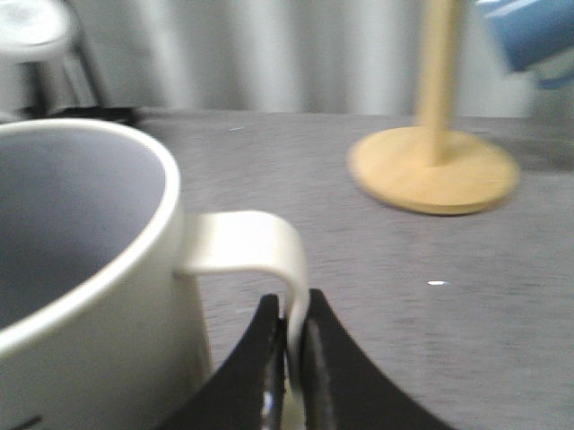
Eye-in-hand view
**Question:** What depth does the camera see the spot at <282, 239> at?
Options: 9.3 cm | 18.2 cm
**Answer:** 9.3 cm

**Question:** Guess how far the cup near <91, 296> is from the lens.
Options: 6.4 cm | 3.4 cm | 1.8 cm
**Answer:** 6.4 cm

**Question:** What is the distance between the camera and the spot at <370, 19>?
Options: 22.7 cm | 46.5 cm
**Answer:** 46.5 cm

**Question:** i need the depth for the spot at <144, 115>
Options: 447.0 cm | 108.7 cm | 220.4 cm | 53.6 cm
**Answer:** 53.6 cm

